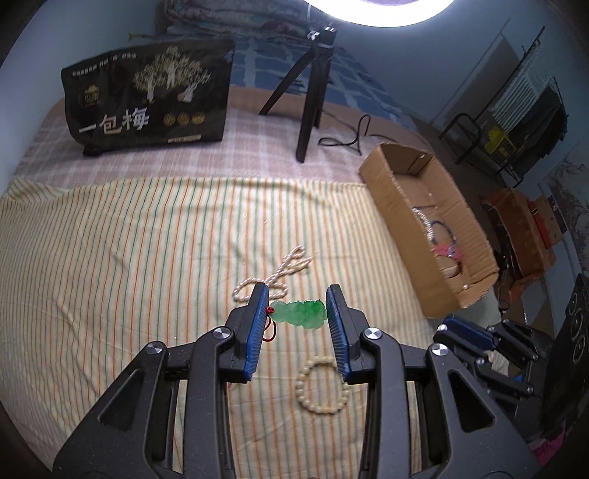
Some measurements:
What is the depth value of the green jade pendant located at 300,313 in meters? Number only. 0.12
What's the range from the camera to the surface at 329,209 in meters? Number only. 0.29
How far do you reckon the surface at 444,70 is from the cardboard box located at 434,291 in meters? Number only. 2.03
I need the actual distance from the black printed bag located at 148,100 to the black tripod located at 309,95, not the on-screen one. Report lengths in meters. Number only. 0.22
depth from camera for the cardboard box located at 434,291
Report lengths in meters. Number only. 0.23
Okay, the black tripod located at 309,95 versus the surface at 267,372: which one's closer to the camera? surface at 267,372
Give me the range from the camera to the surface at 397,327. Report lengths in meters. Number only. 0.24
